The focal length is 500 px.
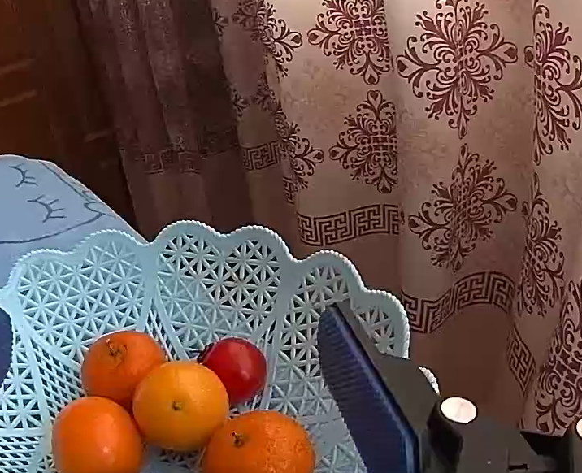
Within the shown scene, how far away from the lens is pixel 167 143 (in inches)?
38.77

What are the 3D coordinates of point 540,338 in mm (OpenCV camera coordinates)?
(247, 101, 436)

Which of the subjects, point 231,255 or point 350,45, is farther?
point 350,45

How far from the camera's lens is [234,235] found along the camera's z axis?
24.5 cm

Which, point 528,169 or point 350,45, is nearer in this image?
point 528,169

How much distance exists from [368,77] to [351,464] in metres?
0.55

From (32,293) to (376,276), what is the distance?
0.62m

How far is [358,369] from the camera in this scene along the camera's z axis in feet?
0.32

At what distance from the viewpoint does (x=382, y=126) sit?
669 mm

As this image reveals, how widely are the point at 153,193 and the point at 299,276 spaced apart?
2.905 feet

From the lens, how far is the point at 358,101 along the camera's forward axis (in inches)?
25.61

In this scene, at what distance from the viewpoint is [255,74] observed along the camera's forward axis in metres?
0.91

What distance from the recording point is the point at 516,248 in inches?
21.08

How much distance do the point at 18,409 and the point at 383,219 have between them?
608 mm

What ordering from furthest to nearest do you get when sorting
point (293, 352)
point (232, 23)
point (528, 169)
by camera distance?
1. point (232, 23)
2. point (528, 169)
3. point (293, 352)

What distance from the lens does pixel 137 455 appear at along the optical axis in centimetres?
16.7

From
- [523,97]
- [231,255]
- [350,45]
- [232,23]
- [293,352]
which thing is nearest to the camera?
[293,352]

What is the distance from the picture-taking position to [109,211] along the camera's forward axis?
15.68 inches

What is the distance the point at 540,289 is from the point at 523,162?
0.13 metres

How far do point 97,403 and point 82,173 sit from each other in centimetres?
129.4

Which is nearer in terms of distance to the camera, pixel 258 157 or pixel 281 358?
pixel 281 358

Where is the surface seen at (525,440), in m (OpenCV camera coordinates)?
(0.045, 0.038, 0.080)

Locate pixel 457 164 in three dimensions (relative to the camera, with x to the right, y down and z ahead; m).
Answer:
(0.167, -0.065, 0.473)
